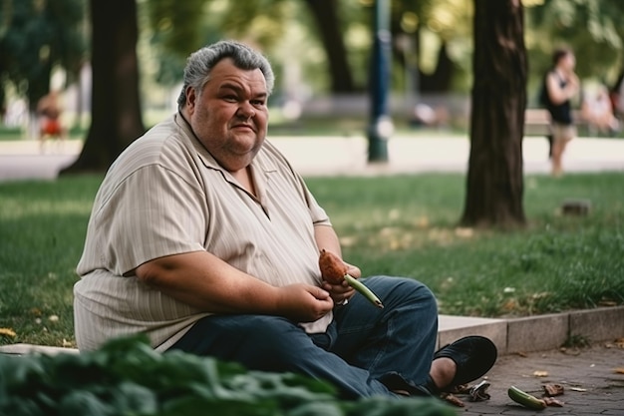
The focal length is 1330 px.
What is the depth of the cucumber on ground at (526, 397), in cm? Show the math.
Edges: (507, 389), (545, 407)
Physical size: about 17.1 cm
Apparent size = sqrt((545 - 507)^2 + (407 - 389)^2) = 42 px
Distance = focal length * physical size / apparent size = 1330 * 17.1 / 42 = 541.5 cm
